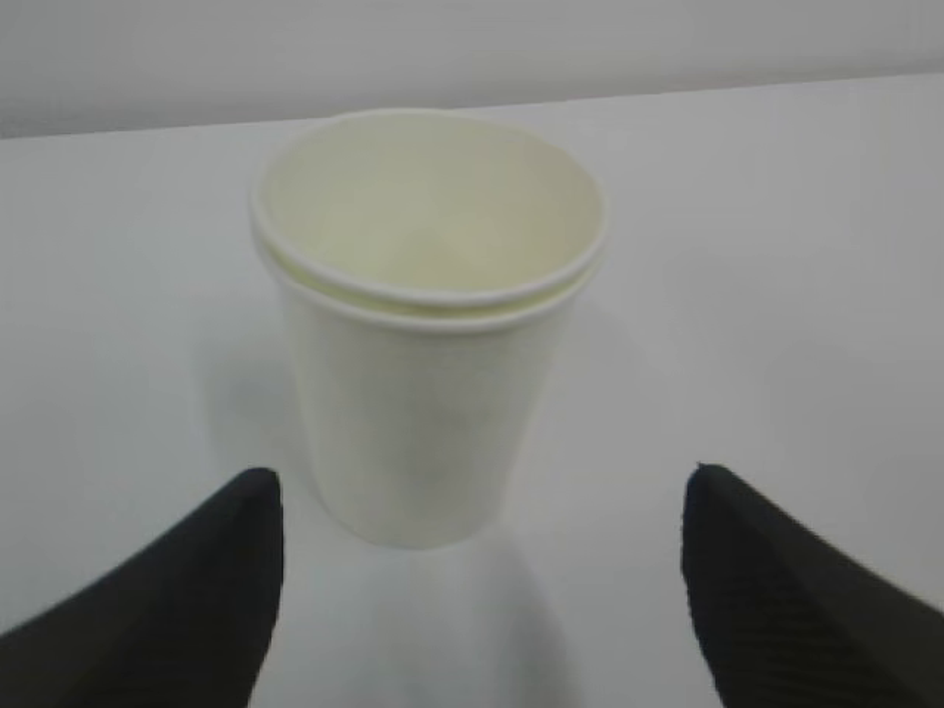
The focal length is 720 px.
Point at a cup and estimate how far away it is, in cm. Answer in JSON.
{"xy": [431, 239], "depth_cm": 18.6}
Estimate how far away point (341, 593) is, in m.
0.176
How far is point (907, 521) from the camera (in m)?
0.211
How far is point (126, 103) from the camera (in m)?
0.359
